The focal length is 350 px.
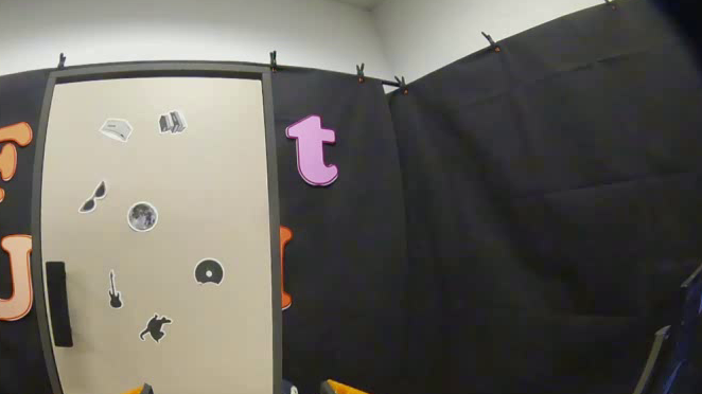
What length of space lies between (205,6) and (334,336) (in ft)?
5.86

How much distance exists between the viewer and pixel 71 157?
376mm

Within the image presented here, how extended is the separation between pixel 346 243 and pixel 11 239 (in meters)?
1.12

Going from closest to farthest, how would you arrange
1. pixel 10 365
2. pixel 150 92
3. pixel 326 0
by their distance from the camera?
pixel 150 92 → pixel 10 365 → pixel 326 0

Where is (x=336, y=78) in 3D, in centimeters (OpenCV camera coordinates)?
(-2.5, -55.4, 136.4)

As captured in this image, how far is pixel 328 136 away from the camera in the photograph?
50.12 inches

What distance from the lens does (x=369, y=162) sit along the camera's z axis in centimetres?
132.9

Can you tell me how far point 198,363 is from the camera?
1.353ft

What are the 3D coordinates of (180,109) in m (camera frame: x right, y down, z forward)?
(-0.242, -0.160, 0.464)

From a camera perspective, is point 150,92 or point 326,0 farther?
point 326,0

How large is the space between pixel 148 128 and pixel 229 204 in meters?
0.18

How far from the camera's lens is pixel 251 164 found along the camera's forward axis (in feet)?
1.64

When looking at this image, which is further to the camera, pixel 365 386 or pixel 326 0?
pixel 326 0

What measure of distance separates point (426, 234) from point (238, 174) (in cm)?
94.7

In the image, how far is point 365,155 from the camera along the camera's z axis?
4.357ft

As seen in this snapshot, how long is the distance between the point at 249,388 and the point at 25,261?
2.710 ft

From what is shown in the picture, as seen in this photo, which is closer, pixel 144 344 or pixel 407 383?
pixel 144 344

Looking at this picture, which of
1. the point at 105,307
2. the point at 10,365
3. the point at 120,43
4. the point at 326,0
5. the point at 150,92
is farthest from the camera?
the point at 326,0

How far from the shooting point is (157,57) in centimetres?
119.2

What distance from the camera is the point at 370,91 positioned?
1.42 meters

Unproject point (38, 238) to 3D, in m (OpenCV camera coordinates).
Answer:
(-0.424, 0.053, 0.334)

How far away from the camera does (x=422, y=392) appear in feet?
3.77

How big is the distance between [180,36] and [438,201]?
1.33m
